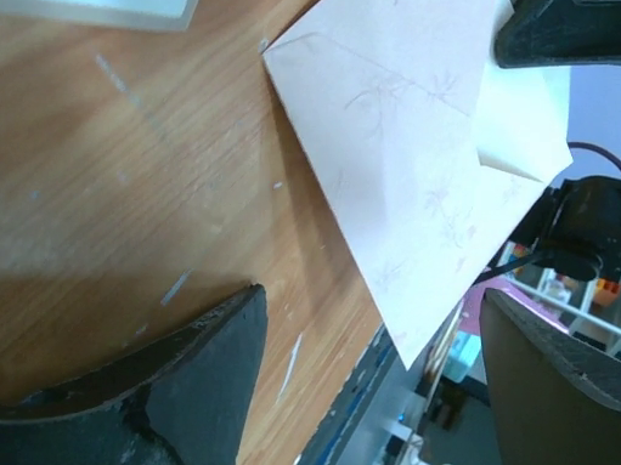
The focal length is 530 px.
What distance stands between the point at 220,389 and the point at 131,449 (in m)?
0.04

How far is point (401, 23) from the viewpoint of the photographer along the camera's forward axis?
143 mm

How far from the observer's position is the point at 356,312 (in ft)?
0.90

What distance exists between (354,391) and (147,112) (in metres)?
0.31

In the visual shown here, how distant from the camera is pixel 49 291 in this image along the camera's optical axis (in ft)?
0.28

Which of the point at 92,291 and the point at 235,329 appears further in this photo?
the point at 235,329

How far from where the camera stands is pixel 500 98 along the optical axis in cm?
19.6

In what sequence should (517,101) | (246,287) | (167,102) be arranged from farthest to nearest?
(517,101), (246,287), (167,102)

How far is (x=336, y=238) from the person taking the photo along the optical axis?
0.644ft

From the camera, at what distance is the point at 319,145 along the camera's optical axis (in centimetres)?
13.8

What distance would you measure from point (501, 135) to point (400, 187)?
0.06 metres

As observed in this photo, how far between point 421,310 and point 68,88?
16.7 centimetres

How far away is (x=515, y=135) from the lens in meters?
0.20

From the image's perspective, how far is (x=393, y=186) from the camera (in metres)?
0.17

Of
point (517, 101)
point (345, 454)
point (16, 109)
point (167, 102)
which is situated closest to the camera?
point (16, 109)

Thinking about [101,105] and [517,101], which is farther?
[517,101]

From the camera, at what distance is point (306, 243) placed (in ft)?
0.57

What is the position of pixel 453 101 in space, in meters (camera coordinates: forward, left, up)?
(0.176, -0.049, 0.045)

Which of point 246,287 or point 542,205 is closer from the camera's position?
point 246,287

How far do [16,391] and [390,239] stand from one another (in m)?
0.12

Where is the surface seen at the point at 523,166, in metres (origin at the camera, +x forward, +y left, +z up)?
(0.208, -0.088, 0.027)

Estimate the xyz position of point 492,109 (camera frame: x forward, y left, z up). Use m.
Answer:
(0.195, -0.070, 0.047)

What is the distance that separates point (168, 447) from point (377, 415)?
0.47 metres
